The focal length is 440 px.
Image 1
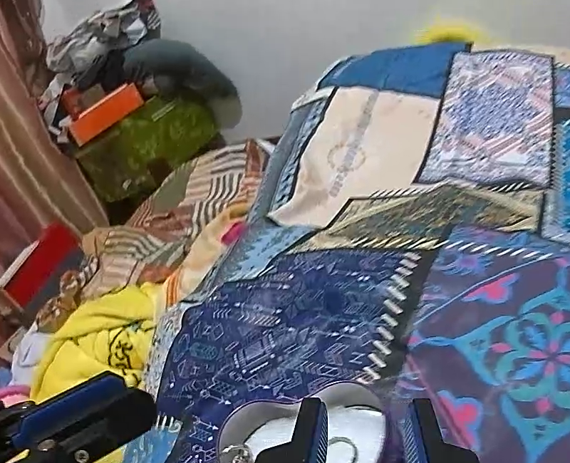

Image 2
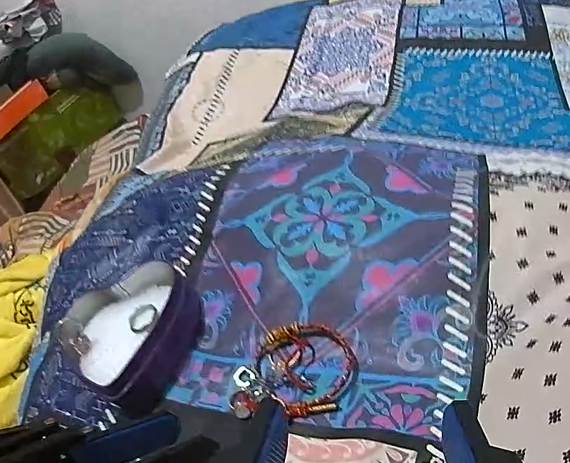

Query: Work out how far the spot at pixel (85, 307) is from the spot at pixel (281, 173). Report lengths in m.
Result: 0.18 metres.
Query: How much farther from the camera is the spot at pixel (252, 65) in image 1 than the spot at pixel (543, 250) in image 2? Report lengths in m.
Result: 1.43 metres.
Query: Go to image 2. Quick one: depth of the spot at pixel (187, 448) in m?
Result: 0.17 metres.
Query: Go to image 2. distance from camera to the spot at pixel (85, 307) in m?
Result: 0.30 metres.
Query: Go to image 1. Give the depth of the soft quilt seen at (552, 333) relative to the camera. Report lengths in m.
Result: 0.22 metres.
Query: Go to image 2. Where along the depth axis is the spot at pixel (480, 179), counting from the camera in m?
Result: 0.29 metres.
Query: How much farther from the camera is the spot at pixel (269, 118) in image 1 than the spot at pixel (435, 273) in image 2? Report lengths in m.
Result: 1.55 metres.
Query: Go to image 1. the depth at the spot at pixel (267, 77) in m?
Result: 1.66 metres.
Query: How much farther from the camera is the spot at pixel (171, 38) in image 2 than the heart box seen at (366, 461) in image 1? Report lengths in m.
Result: 1.38 metres.
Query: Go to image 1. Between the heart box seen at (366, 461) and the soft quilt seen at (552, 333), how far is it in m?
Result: 0.14 metres.
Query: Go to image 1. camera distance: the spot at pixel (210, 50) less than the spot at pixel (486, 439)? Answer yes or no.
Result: No.
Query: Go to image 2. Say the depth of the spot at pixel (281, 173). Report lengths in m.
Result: 0.34 metres.
